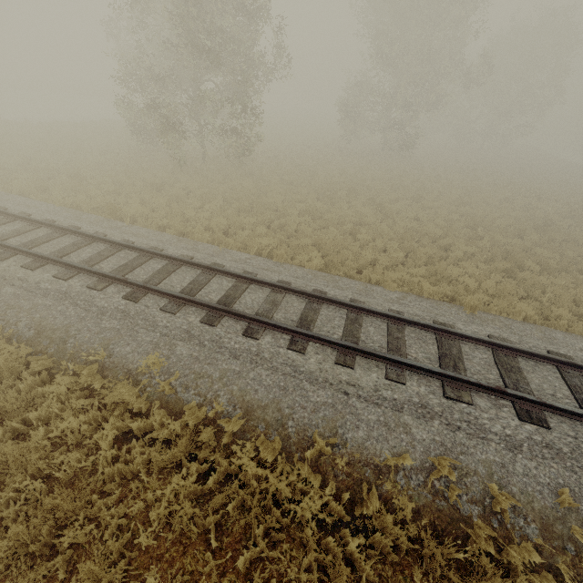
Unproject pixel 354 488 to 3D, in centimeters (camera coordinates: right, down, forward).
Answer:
(105, 328, 484)

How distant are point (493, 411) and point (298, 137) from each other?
34646 mm

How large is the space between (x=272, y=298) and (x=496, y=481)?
574cm

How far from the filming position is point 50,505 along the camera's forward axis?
3.88 meters

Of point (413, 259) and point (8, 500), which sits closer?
point (8, 500)

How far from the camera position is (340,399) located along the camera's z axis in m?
5.74

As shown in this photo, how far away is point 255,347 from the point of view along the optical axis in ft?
21.1

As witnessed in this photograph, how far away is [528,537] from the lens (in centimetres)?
443

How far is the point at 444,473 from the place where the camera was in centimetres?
456

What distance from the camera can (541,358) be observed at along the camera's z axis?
6.95 meters

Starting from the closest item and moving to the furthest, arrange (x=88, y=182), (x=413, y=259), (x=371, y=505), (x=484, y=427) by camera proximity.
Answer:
(x=371, y=505) → (x=484, y=427) → (x=413, y=259) → (x=88, y=182)

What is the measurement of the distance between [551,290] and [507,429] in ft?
26.4

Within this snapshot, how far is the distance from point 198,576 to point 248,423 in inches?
80.9

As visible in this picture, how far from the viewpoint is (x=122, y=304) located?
710 centimetres

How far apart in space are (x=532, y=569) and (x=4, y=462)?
822cm

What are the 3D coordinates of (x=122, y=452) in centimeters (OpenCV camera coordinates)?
(-281, 267, 484)

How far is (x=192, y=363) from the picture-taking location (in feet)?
19.9

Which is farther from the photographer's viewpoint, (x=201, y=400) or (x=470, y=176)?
(x=470, y=176)

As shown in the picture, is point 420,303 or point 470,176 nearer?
point 420,303

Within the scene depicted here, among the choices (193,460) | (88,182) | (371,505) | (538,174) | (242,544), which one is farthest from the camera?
(538,174)

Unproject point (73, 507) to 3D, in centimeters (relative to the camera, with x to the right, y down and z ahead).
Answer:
(-301, 298, 402)
